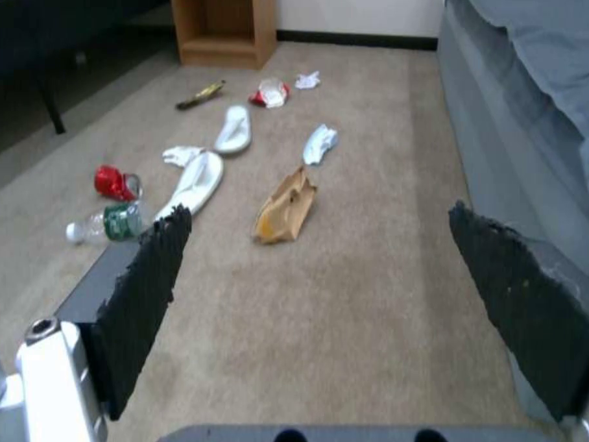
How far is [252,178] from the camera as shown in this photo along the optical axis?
2.822ft

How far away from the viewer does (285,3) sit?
1.66 meters

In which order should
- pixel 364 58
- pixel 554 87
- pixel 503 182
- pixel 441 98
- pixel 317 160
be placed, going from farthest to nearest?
pixel 364 58 > pixel 441 98 > pixel 317 160 > pixel 503 182 > pixel 554 87

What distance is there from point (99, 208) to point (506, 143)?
2.927ft

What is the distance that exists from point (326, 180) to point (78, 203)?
2.113ft

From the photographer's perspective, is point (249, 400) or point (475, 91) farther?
point (475, 91)

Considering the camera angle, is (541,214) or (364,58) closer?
(541,214)

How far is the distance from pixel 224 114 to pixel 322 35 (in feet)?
2.69

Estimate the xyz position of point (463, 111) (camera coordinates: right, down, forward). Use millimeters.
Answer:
(476, -230, 878)

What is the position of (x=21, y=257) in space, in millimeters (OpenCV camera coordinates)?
(-593, 59, 676)

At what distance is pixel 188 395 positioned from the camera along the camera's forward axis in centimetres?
47.3

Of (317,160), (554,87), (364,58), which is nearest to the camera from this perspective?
(554,87)

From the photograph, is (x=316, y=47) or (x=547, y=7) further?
(x=316, y=47)

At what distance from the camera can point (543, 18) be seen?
0.57m

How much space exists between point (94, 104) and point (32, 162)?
13.73 inches

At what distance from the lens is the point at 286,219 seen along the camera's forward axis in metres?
0.69

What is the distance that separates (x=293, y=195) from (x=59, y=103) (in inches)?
43.80

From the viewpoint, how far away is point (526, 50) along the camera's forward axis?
48.6cm

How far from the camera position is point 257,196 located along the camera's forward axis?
802 mm

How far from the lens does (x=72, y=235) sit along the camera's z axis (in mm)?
679

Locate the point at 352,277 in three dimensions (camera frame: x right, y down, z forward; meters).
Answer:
(0.115, 0.083, 0.621)

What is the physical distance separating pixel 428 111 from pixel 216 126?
74.8 centimetres

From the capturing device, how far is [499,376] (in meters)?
0.48
